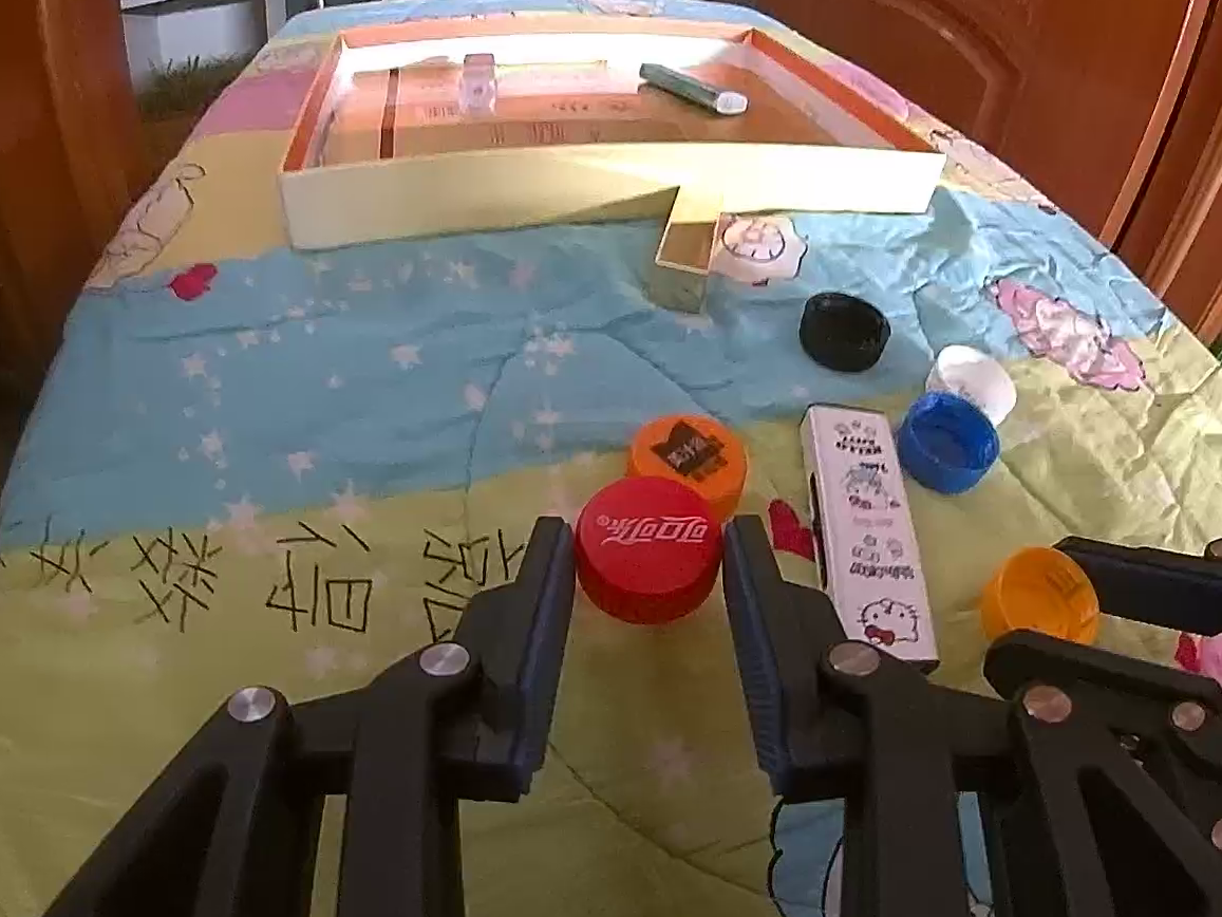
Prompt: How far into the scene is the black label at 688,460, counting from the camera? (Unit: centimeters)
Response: 15.7 centimeters

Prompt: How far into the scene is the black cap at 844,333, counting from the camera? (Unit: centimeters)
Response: 21.1 centimeters

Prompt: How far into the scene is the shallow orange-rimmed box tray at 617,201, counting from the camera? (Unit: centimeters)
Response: 25.3 centimeters

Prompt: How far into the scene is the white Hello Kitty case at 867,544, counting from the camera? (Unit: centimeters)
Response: 14.6 centimeters

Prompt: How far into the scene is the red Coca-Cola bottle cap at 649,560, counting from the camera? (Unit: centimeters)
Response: 12.0 centimeters

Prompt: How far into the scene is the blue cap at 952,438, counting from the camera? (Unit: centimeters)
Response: 18.4 centimeters

